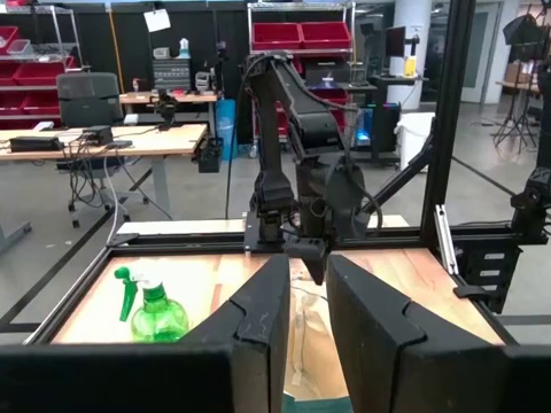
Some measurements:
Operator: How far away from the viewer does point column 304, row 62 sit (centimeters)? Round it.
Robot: ~437 cm
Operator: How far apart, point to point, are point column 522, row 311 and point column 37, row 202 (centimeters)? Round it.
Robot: ~379 cm
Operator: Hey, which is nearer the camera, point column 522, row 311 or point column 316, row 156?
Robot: point column 316, row 156
